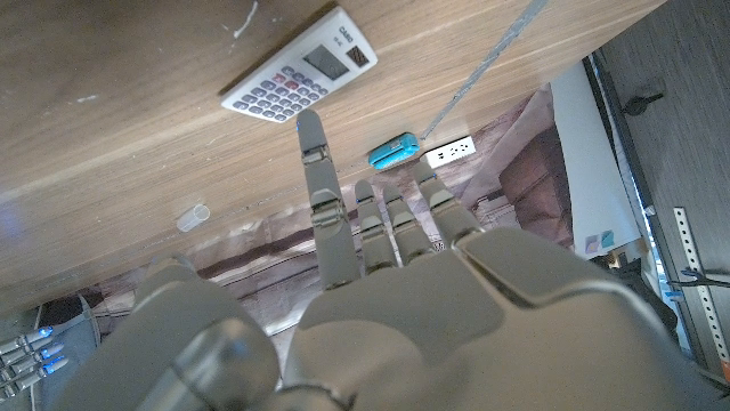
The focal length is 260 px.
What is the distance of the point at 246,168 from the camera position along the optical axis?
0.957ft

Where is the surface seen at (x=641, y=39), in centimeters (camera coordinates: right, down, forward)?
(134.9, -75.6, 122.4)

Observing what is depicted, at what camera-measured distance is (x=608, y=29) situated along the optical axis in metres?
0.288

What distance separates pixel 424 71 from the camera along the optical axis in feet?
0.723

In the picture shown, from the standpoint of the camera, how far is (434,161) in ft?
2.355

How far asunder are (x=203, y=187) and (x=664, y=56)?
1.885m

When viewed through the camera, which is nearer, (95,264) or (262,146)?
(262,146)

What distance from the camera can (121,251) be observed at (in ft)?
1.604

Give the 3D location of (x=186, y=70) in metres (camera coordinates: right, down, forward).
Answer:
(-0.084, -0.063, 0.124)

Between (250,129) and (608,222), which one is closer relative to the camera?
(250,129)

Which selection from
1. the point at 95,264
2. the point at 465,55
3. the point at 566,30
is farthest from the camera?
the point at 95,264

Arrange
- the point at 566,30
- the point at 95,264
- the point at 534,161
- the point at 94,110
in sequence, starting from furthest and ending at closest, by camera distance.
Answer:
1. the point at 534,161
2. the point at 95,264
3. the point at 566,30
4. the point at 94,110

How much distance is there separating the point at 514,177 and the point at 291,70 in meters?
0.794

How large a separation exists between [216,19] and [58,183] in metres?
0.177

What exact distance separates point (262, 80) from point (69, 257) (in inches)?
18.38

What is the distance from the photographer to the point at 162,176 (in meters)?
0.230

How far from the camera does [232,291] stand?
2.441ft

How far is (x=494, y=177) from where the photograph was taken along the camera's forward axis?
2.561ft

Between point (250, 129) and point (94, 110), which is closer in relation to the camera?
point (94, 110)

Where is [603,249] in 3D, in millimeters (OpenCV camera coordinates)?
(1419, 203, 1483)

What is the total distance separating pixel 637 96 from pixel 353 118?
5.989 ft

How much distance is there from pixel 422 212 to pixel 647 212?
154.5cm

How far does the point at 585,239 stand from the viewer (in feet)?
4.877
